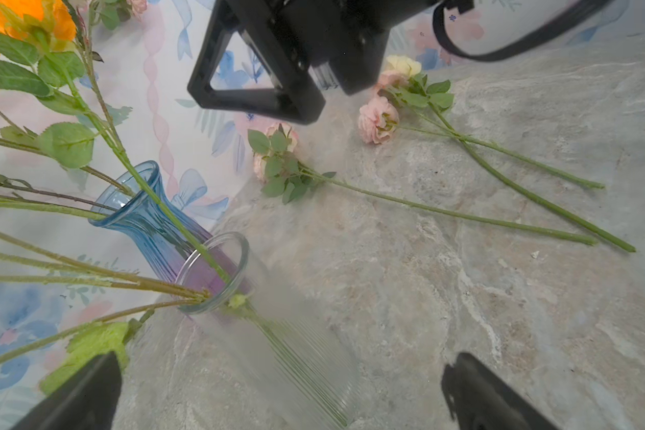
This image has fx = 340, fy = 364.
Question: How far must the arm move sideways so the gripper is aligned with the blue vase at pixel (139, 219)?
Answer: 0.164 m left to line up with the blue vase at pixel (139, 219).

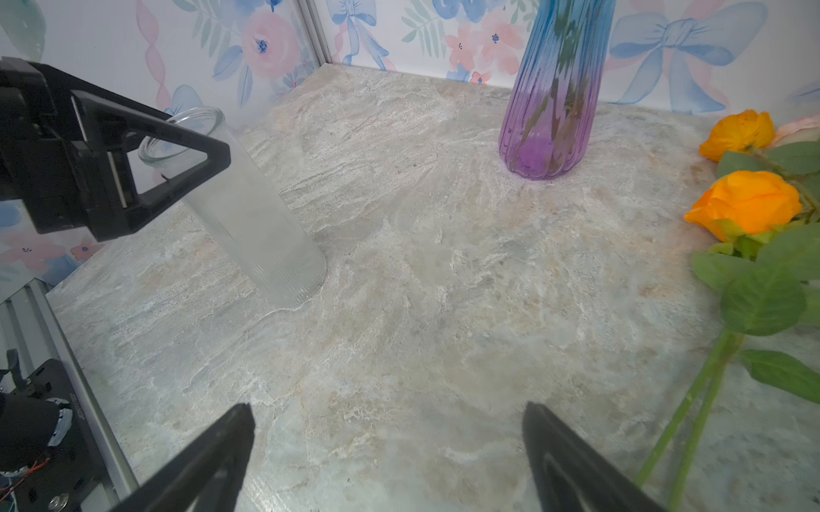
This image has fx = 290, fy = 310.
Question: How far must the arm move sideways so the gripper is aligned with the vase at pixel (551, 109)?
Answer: 0.188 m right to line up with the vase at pixel (551, 109).

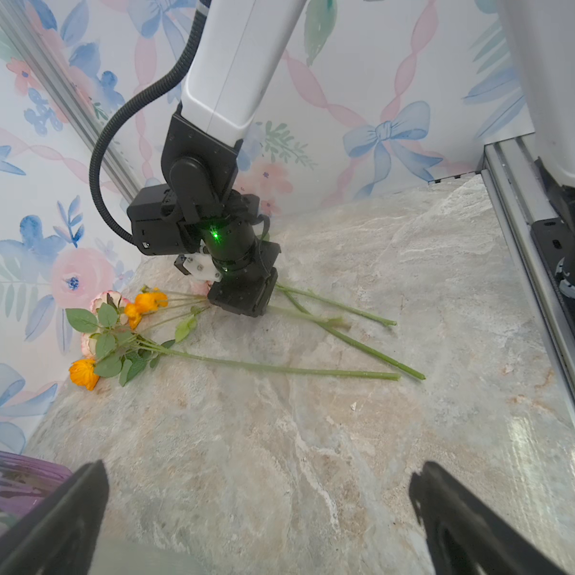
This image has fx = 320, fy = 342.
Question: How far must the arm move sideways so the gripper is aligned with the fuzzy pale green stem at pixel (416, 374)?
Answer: 0.173 m right to line up with the fuzzy pale green stem at pixel (416, 374).

